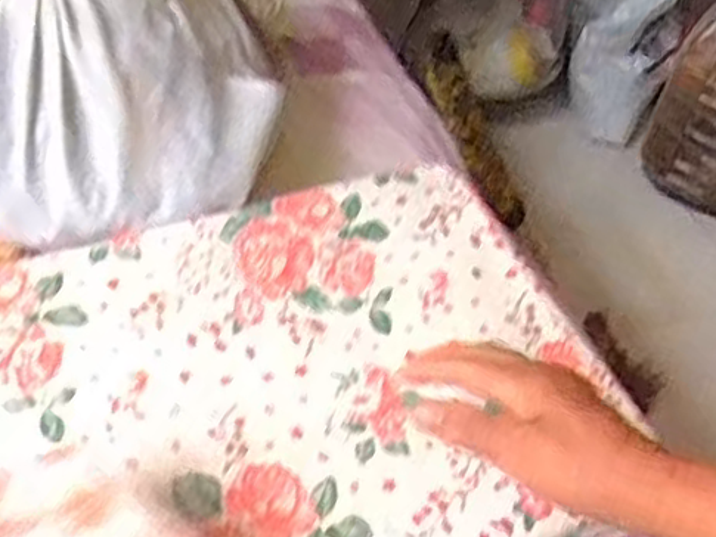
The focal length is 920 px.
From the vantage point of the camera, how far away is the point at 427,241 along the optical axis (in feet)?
2.230

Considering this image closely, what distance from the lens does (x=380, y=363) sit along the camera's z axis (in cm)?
61.6

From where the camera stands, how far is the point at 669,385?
1700 mm

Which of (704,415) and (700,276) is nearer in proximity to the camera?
(700,276)

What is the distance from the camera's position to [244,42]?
0.706 meters

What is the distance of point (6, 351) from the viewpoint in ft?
1.864

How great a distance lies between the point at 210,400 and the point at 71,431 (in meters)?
0.082

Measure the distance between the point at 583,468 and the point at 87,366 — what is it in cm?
30.7

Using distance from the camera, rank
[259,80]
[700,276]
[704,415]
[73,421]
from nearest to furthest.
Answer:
[73,421]
[259,80]
[700,276]
[704,415]

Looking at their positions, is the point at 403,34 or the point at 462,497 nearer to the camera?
the point at 462,497

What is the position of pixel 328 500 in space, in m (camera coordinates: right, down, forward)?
(-0.017, 0.134, 0.545)

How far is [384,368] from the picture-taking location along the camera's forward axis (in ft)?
2.013

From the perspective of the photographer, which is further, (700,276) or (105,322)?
(700,276)

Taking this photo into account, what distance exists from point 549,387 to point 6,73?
39.5 cm

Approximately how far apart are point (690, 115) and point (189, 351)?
4.126 feet

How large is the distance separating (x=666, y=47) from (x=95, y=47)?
4.549 ft

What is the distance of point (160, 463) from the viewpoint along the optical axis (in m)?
0.544

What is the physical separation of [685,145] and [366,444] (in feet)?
4.169

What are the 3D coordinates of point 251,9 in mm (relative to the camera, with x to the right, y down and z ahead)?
(-88, -214, 754)

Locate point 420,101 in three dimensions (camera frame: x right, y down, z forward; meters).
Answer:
(0.059, -0.160, 0.870)

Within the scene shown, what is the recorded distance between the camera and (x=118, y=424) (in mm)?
555

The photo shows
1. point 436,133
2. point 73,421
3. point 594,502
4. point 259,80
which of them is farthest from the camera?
point 436,133

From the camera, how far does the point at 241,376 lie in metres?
0.588
